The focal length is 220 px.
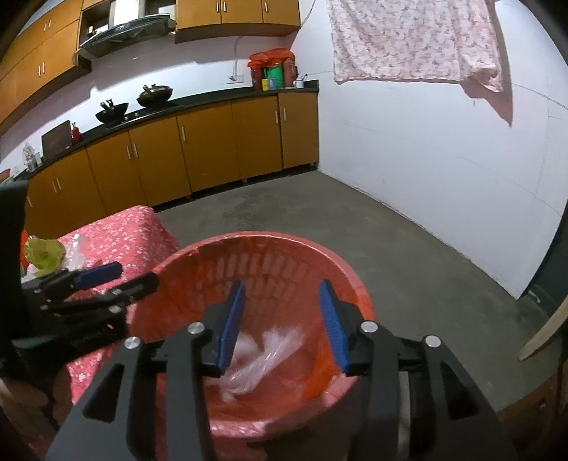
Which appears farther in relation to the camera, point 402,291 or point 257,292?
point 402,291

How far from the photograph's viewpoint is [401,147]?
3.637 ft

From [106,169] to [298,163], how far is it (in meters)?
1.615

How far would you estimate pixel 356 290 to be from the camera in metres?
0.226

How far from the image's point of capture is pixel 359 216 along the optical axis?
1.306 meters

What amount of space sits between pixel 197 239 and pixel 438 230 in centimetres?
140.3

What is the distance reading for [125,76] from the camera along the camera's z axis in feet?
4.068

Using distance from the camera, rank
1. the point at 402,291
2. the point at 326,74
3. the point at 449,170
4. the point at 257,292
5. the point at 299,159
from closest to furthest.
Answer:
the point at 257,292 → the point at 402,291 → the point at 449,170 → the point at 326,74 → the point at 299,159

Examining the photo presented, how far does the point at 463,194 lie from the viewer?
2.705 ft

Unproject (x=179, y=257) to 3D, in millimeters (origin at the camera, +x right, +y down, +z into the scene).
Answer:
(-148, 37, 286)

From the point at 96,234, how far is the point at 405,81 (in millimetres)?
1475

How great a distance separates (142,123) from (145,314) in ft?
5.031

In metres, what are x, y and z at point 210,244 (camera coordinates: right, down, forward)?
(-0.108, 0.021, 0.315)

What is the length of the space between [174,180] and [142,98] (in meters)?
0.756

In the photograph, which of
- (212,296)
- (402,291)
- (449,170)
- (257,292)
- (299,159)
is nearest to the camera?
(212,296)

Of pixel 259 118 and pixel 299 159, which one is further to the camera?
pixel 299 159

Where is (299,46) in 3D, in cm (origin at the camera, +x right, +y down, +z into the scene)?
(15.1, -174.0, 154.7)

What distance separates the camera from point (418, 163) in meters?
1.038

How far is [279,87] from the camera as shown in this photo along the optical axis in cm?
167.1

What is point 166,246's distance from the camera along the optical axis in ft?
1.600

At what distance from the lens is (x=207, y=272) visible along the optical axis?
1.065ft

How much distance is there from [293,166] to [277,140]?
29.0cm

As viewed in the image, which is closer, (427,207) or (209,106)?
(427,207)
